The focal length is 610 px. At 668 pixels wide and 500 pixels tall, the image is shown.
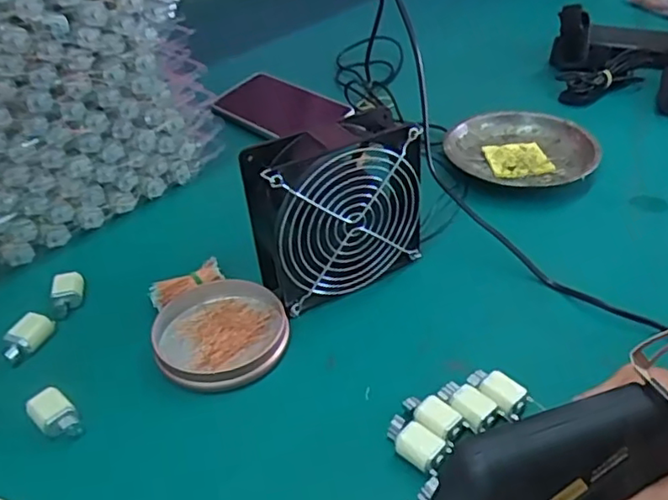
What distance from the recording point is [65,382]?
0.42m

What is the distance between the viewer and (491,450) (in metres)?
0.23

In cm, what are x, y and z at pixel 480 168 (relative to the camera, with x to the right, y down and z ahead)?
(14.3, -7.9, 58.2)

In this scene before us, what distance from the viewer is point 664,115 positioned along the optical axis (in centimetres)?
65.2

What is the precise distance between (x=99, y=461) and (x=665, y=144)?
23.72 inches

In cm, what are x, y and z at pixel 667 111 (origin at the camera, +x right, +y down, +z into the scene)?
(37.1, -15.4, 65.2)

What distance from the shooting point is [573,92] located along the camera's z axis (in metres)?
0.68

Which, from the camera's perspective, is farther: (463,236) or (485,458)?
(463,236)

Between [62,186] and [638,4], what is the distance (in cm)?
86.3

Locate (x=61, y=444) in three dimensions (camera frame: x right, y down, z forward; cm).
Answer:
(-16.2, 11.7, 37.6)

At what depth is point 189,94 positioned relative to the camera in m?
0.56

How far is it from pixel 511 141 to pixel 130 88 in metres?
0.37

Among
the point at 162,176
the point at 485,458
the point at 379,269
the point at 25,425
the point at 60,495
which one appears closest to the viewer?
the point at 485,458

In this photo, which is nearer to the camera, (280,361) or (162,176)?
(280,361)

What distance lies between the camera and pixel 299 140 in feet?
1.35

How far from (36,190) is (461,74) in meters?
0.73

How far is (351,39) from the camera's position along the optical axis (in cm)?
92.0

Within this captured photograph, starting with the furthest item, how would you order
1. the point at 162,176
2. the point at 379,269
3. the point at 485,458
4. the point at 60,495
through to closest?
1. the point at 162,176
2. the point at 379,269
3. the point at 60,495
4. the point at 485,458

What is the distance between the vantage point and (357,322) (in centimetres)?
44.2

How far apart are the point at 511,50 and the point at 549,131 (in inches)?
18.26

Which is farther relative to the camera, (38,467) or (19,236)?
(19,236)

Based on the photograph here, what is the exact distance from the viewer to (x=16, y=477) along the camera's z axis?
35.7cm

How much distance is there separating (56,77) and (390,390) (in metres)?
0.34
